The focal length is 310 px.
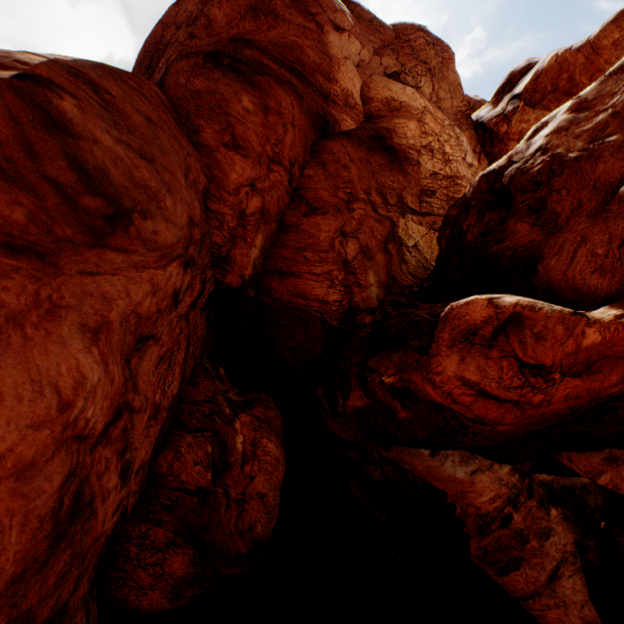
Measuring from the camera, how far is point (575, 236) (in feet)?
25.1

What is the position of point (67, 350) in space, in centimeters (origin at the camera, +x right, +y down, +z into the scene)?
(-563, 89, 719)

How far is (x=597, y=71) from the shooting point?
681 inches

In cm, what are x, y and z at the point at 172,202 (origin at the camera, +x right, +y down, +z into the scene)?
(-453, -355, 1009)

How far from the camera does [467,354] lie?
8.20m

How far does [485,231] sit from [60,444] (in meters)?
13.9

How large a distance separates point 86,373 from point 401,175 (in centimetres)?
1609

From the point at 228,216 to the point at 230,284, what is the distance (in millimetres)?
3360

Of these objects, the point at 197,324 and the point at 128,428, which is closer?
the point at 128,428

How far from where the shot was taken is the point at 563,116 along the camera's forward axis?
29.9 ft

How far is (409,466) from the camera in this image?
1318cm

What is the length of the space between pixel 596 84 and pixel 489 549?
49.4ft

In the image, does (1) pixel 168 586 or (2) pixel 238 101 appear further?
(2) pixel 238 101

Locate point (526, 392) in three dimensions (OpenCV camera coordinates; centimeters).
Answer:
(523, 196, 762)

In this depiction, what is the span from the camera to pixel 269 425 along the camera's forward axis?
1383 centimetres

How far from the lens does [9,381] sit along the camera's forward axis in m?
6.17

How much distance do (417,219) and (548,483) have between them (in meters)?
14.2

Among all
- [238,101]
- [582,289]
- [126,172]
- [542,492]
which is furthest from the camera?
[542,492]

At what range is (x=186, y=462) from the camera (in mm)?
11695

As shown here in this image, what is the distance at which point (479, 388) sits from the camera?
26.3 ft

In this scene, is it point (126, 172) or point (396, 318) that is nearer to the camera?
point (126, 172)

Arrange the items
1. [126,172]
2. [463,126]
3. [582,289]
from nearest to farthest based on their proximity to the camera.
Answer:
[582,289]
[126,172]
[463,126]

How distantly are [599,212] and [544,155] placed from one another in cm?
255
